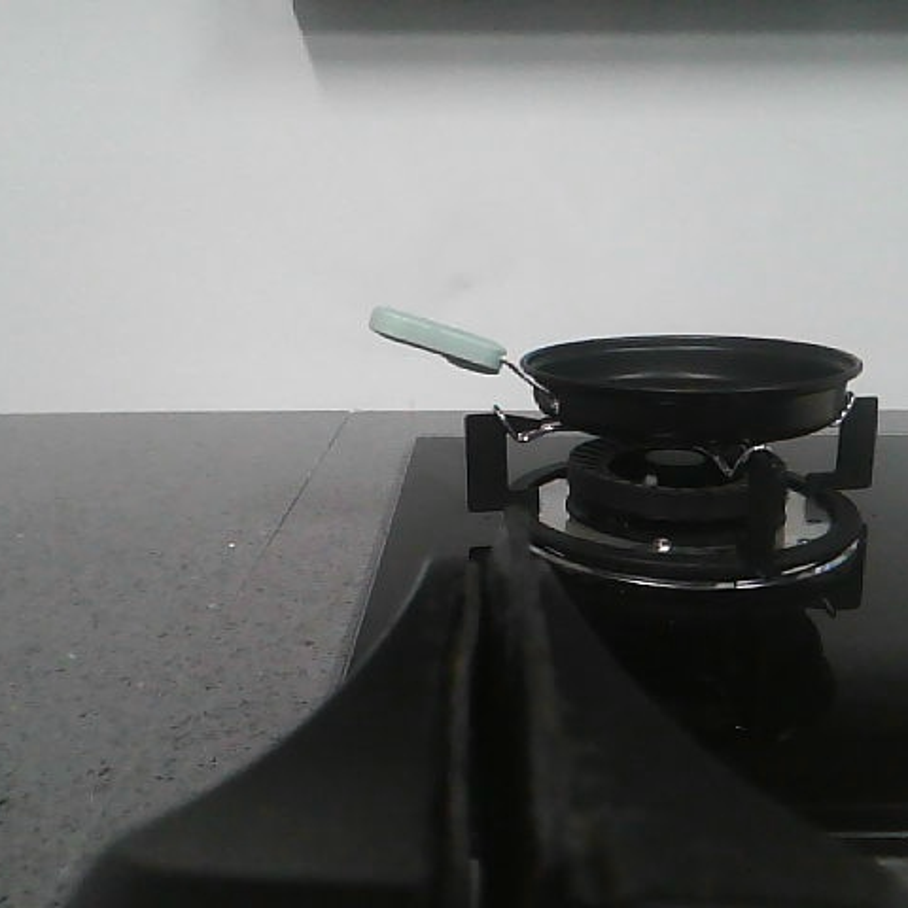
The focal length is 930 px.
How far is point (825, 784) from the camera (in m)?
0.274
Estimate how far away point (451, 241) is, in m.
0.712
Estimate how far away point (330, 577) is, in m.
0.427
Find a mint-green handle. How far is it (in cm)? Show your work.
Position in the image: (479, 354)
Endpoints: (370, 317), (502, 362)
Size in pixels = √((502 − 370)² + (362 − 317)²) = 139 px
Real size ≈ 6.1 cm
Distance from the camera = focal length × real size ÷ size in pixels = 930 × 6.1 ÷ 139 = 40.8 cm
